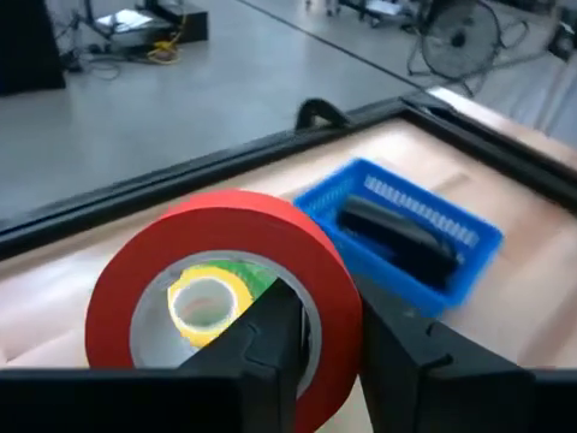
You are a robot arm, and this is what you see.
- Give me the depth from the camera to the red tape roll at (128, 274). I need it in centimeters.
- about 8.9 cm
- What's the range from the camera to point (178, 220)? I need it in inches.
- about 3.4 in
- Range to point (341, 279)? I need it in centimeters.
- about 8.7 cm
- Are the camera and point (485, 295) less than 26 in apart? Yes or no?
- yes
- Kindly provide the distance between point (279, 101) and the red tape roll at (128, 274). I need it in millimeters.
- about 2532 mm
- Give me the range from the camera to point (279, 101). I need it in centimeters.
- about 250.8 cm
